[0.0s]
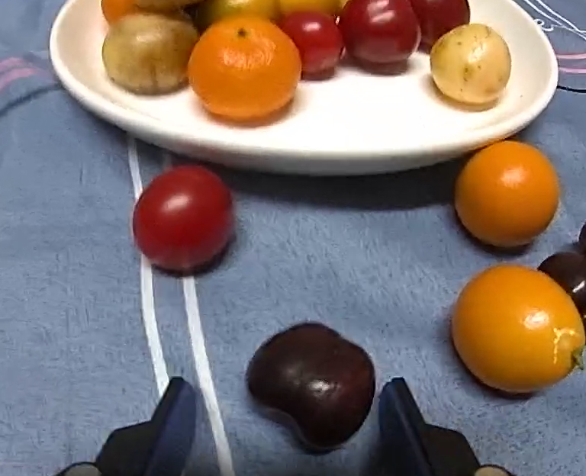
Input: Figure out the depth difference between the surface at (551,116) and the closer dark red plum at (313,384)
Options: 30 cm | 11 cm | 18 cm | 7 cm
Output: 11 cm
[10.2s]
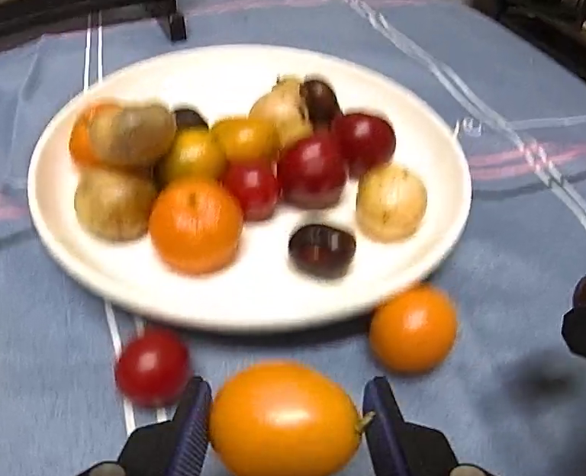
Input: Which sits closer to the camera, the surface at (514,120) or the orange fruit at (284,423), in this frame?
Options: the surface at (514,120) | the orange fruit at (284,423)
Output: the orange fruit at (284,423)
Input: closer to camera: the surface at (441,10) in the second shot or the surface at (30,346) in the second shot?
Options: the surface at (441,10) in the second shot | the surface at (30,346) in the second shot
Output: the surface at (30,346) in the second shot
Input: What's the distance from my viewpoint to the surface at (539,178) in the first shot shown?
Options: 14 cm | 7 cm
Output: 14 cm
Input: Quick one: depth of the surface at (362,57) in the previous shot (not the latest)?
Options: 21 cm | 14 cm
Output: 21 cm
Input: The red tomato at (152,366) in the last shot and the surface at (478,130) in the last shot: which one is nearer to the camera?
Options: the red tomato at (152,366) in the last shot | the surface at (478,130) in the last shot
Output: the red tomato at (152,366) in the last shot
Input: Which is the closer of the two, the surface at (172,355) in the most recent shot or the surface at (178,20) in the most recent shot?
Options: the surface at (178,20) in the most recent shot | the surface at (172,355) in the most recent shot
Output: the surface at (172,355) in the most recent shot
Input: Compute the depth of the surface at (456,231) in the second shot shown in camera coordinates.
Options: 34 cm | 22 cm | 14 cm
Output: 22 cm
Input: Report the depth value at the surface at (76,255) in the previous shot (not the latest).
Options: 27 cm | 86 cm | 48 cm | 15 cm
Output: 15 cm
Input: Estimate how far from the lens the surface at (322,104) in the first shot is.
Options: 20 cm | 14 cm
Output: 20 cm
